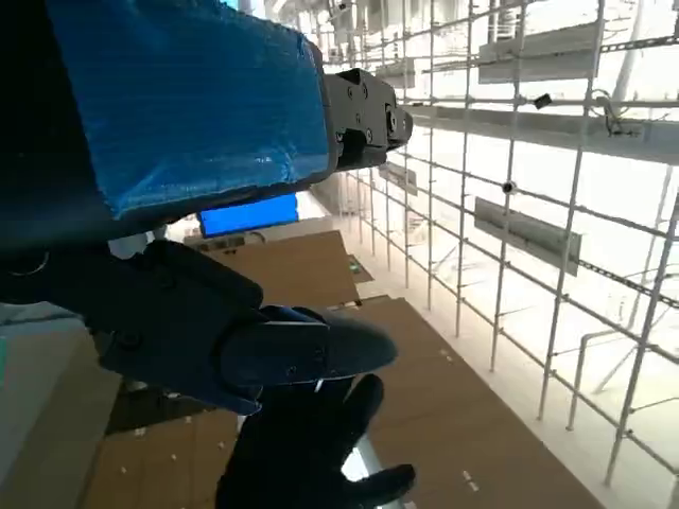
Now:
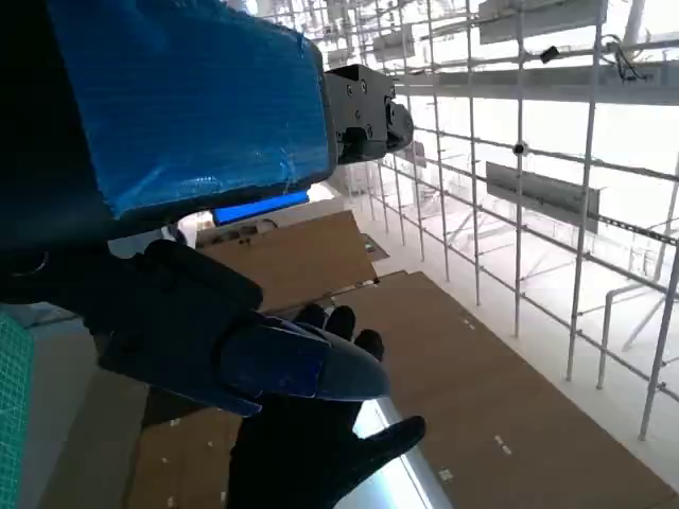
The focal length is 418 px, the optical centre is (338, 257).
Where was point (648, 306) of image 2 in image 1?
[621, 353]
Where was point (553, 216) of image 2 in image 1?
[536, 256]
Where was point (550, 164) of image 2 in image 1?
[536, 206]
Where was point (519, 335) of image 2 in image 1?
[494, 370]
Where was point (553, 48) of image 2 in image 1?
[546, 95]
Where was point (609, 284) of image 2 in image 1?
[585, 328]
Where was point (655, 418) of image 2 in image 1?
[620, 464]
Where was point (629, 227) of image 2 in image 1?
[607, 274]
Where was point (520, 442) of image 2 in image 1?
[487, 479]
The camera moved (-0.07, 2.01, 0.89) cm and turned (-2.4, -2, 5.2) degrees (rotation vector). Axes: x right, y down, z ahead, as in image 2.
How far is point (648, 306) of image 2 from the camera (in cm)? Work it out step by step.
In image 1: (621, 353)
Lens distortion: small
With the camera's turn undone = (621, 353) rotated by (2.4, 2, -5.2) degrees = (647, 310)
Shift in y = 310 - 306 = 4 px, too small to triangulate
Estimated depth: about 238.1 cm
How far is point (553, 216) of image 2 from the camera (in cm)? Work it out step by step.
In image 1: (536, 256)
Lens distortion: small
With the camera's turn undone = (536, 256) rotated by (2.4, 2, -5.2) degrees = (553, 219)
Shift in y = 219 - 216 = 3 px, too small to triangulate
Estimated depth: about 274.2 cm
